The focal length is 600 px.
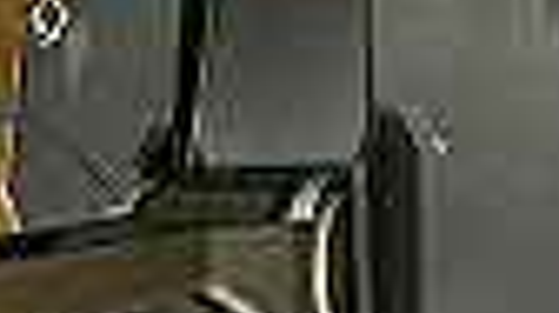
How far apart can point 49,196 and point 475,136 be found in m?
0.427

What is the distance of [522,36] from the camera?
425 mm

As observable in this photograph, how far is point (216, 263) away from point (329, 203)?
0.101m

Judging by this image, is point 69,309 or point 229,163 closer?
point 69,309

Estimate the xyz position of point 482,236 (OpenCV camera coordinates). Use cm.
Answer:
(14.0, 5.5, 41.9)

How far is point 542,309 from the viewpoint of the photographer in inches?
15.71

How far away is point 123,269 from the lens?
267 mm

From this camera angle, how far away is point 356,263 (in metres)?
0.410

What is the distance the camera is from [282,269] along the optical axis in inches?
14.23

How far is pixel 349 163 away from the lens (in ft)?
1.625

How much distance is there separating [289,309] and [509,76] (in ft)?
0.732

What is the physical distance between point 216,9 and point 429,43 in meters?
0.239

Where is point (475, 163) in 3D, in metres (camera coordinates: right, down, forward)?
(0.138, 0.005, 0.427)

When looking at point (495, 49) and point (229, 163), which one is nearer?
point (495, 49)

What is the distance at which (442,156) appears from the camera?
43.6 centimetres

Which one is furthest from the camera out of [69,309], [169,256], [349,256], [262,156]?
[262,156]

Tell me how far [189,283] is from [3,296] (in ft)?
0.369

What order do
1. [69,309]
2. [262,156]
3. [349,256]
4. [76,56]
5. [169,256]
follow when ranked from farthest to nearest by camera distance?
[76,56] > [262,156] > [349,256] > [169,256] > [69,309]

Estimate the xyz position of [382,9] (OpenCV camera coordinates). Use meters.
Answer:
(0.081, -0.115, 0.472)

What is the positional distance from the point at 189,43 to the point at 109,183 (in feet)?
0.512

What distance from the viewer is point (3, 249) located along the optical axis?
1.005 ft

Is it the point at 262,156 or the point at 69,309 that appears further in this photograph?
the point at 262,156

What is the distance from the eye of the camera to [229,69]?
22.78 inches
